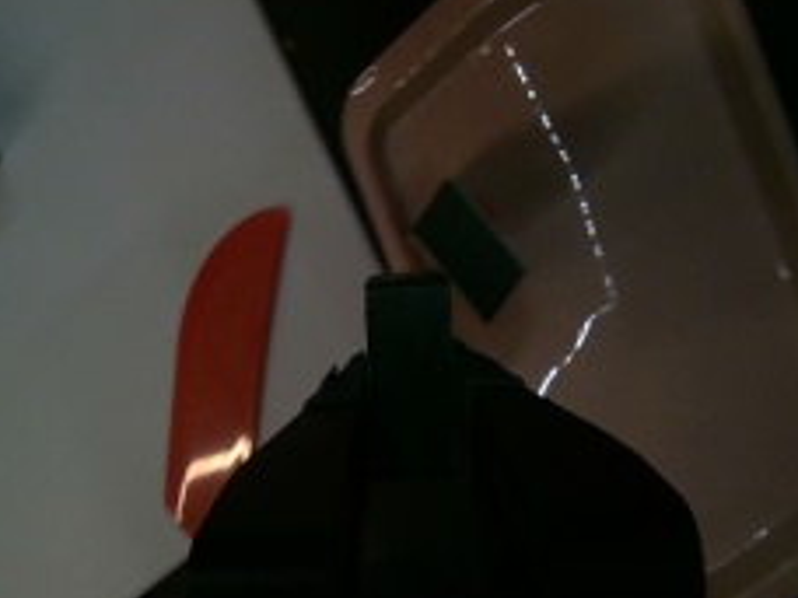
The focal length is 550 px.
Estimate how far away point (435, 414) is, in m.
0.127
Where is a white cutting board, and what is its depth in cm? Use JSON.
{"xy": [134, 92], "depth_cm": 22.9}
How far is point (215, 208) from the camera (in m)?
0.230
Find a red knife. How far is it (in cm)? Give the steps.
Pixel: (229, 316)
Edges: (175, 361), (261, 374)
Size in the image = √((261 - 175)² + (374 - 361)²) = 87 px
Real size ≈ 3.9 cm
Distance from the camera = focal length × real size / size in the image = 550 × 3.9 / 87 = 24.7 cm
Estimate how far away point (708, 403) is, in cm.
21.8
